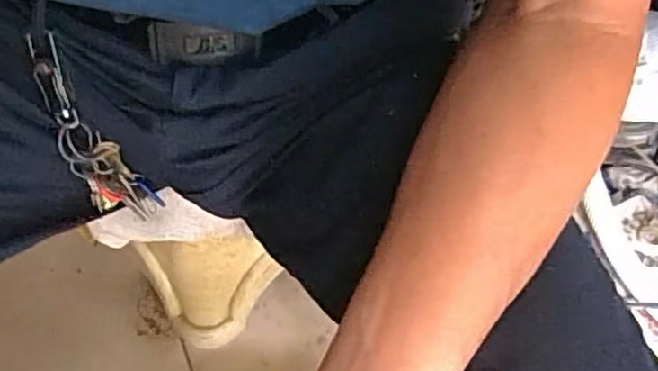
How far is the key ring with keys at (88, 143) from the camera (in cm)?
47.3
